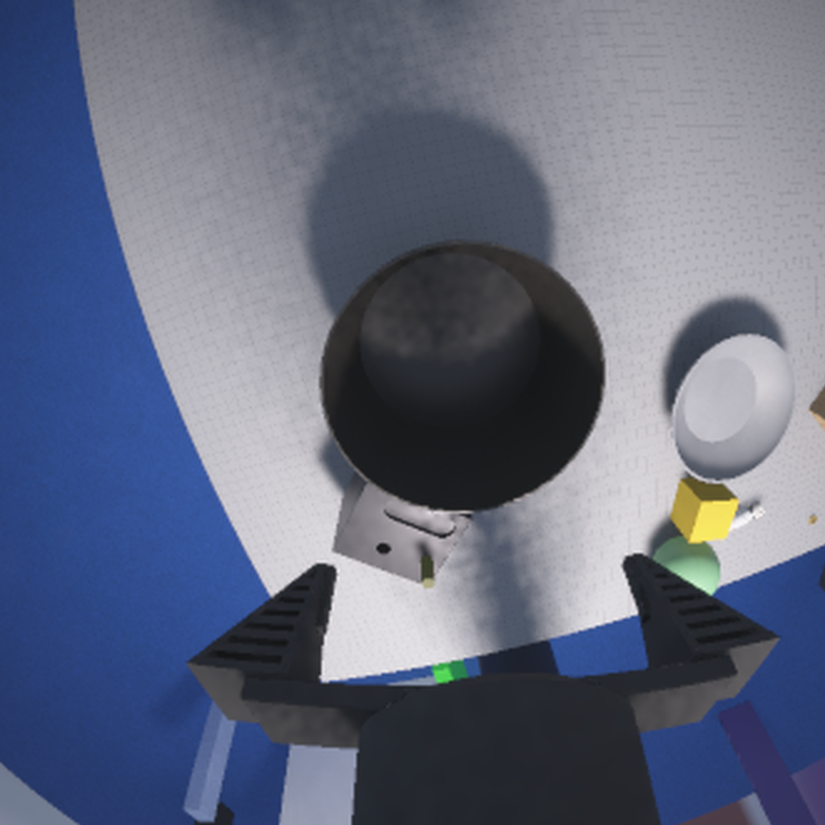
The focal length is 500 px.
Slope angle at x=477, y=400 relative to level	0°
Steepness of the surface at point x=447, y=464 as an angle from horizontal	83°
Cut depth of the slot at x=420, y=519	0.5 centimeters
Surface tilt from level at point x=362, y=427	84°
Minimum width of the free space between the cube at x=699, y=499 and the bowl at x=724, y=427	1.3 centimeters
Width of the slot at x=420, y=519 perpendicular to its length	1.6 centimeters
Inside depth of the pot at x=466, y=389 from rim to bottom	9.3 centimeters
